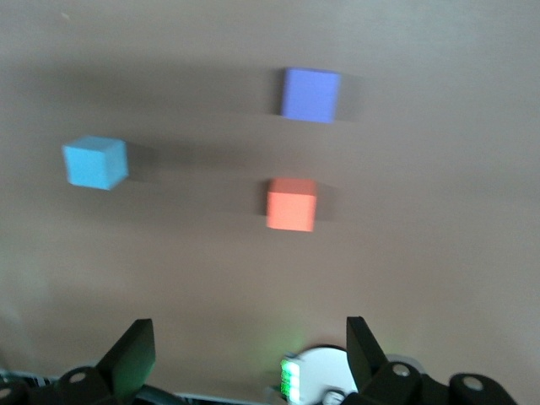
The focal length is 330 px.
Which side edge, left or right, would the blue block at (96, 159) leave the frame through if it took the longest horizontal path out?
right
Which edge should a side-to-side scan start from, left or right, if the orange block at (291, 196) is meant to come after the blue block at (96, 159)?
left
